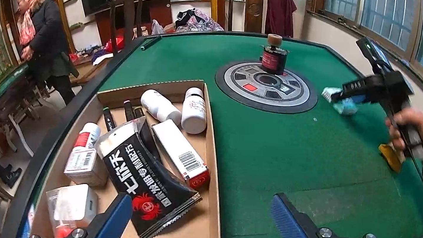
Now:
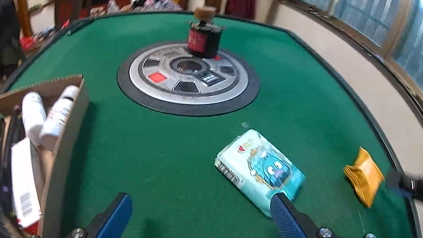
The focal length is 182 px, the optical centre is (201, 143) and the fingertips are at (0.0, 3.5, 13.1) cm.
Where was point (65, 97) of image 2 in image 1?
[193, 94]
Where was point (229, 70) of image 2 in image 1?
[295, 83]
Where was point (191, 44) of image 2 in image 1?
[266, 64]
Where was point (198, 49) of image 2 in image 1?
[272, 67]
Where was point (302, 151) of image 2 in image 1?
[352, 136]
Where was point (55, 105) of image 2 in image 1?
[188, 99]
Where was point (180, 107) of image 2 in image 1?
[274, 107]
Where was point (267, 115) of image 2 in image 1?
[326, 113]
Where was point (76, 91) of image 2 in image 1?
[201, 91]
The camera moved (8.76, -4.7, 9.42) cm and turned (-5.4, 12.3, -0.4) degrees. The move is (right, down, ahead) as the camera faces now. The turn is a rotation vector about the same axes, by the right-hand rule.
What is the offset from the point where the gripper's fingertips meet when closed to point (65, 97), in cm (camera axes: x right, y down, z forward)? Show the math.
Same point in image 1: (193, 94)
Lens distortion: too large to triangulate
Estimated depth: about 15.9 cm
Right of the camera: about -15.5 cm
Down from the camera: about -5.2 cm
From the fingertips = (right, down, depth) - fingertips = (-15.5, -5.2, 15.9) - (0.0, 3.5, 13.1) = (-15.5, -8.7, 2.8) cm
Between the fingers? no
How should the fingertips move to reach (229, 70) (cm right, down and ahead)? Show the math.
Same point in image 1: (295, 83)
Lens distortion: too large to triangulate
Estimated depth: about 28.6 cm
Right of the camera: about 4.6 cm
Down from the camera: about -12.3 cm
From the fingertips = (right, down, depth) - fingertips = (4.6, -12.3, 28.6) - (0.0, 3.5, 13.1) = (4.6, -15.8, 15.5) cm
Between the fingers? no
